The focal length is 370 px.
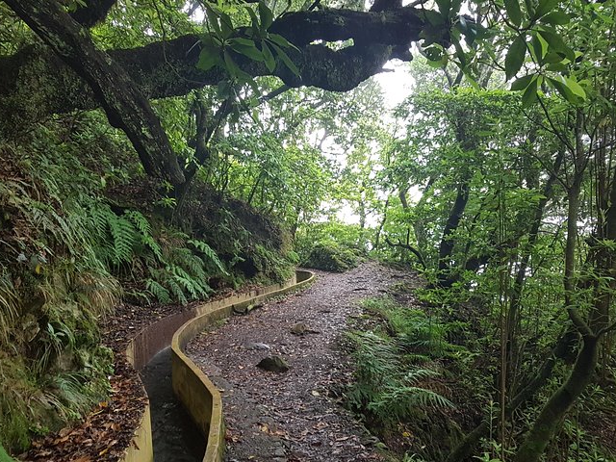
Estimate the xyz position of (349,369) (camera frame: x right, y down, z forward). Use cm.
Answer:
(61, 201, 535)

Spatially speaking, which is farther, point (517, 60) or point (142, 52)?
point (142, 52)

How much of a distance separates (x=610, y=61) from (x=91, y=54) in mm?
4978

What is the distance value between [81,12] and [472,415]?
312 inches

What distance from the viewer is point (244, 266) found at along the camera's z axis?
31.5 feet

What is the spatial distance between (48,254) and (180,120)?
449 cm

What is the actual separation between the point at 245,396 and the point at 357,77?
5.25 m

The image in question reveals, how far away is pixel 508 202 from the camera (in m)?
3.96

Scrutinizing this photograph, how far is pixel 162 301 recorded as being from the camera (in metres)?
6.39

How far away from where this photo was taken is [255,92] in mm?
1620

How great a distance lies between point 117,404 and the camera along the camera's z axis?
11.3 ft

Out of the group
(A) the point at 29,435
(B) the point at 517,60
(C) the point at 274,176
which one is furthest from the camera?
(C) the point at 274,176

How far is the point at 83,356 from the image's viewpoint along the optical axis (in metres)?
3.63

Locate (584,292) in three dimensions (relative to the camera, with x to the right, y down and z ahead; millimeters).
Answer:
(2065, 456, 2682)

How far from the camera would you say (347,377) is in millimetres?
5076

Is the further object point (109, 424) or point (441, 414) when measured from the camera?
point (441, 414)

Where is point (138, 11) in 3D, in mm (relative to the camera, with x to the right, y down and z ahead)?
(-2742, -3558, 6033)

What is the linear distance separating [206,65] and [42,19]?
3539mm

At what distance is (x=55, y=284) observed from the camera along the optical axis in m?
3.87

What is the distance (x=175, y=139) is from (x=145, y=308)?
10.8 feet

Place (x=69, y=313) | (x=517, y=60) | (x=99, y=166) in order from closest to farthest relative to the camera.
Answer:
(x=517, y=60) → (x=69, y=313) → (x=99, y=166)

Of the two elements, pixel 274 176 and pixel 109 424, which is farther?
pixel 274 176

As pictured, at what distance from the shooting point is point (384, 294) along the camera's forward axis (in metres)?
10.7
